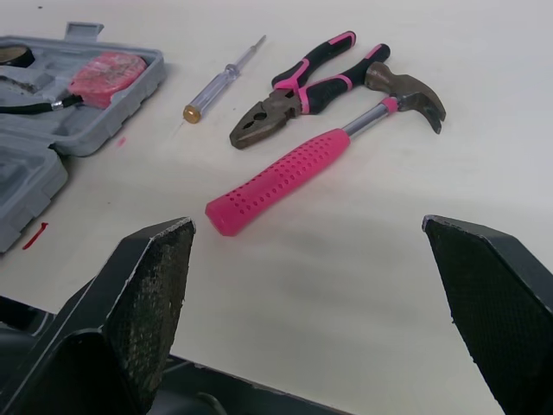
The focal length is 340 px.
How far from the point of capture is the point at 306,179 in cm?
20.6

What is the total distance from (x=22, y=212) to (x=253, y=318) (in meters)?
0.156

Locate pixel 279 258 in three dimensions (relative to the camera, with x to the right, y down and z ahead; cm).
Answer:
(0.1, 2.6, 17.9)

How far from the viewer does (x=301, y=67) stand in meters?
0.268

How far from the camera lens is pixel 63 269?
0.189 meters

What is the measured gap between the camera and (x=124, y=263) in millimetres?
65

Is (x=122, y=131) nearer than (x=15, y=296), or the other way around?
(x=15, y=296)

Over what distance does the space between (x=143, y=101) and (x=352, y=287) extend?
0.235 m

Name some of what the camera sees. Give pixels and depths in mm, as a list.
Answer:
- open tool case [111,130]: 250 mm

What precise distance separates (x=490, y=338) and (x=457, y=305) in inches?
0.55

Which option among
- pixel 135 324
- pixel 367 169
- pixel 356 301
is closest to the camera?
pixel 135 324

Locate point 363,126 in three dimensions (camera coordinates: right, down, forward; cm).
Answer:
(5.8, -5.6, 23.1)

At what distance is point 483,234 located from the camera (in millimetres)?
75

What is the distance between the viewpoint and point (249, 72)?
11.81 inches

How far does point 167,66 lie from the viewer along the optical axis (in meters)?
0.324

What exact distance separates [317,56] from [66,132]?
0.207m

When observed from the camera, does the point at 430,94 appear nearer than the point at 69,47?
Yes

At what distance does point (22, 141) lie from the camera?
0.789 ft
